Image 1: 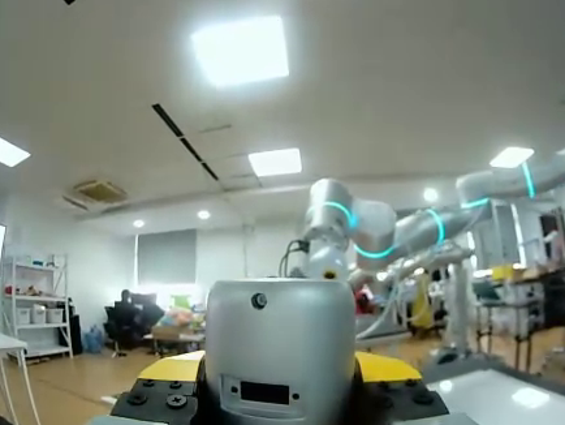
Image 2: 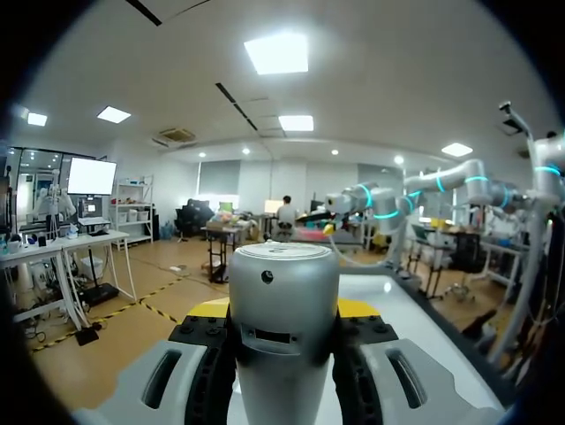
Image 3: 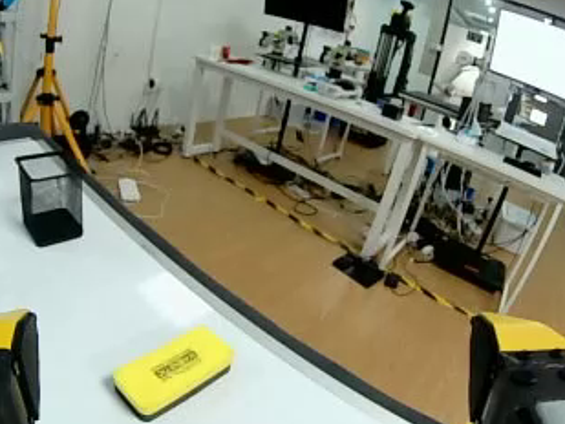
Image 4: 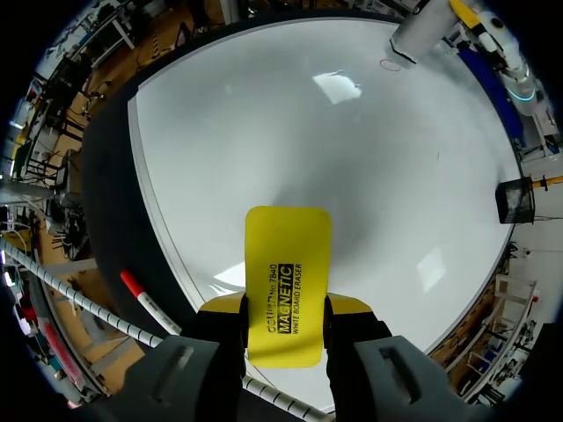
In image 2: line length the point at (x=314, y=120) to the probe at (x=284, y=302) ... 353 cm.
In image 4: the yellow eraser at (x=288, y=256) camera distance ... 10 cm.
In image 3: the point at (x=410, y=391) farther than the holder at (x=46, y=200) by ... 91 cm.
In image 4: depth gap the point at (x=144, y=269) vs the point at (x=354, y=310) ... 8 cm.
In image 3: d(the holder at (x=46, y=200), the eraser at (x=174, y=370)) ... 26 cm.
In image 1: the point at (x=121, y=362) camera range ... 329 cm.
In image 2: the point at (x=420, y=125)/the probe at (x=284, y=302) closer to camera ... The probe at (x=284, y=302).
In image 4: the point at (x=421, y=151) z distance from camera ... 18 cm.
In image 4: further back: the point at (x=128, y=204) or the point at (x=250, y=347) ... The point at (x=128, y=204).
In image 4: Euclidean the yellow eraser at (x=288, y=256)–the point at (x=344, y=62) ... 26 cm.
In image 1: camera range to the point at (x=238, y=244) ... 516 cm.
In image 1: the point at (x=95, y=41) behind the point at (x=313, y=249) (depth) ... 78 cm.
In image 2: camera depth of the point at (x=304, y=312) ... 7 cm.
